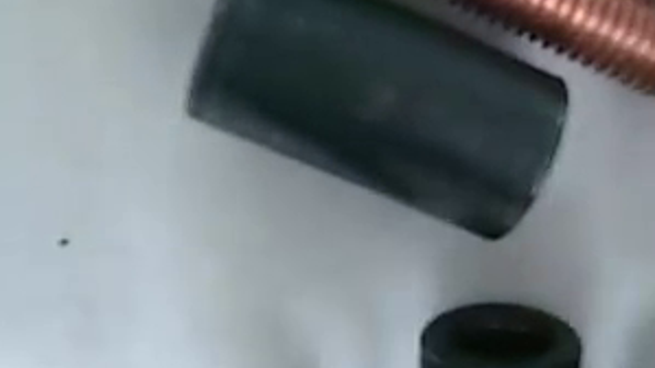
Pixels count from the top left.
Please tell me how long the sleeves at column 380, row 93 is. 1.7 inches
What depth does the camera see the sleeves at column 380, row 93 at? 4.5 inches
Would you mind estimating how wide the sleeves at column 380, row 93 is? 0.8 inches
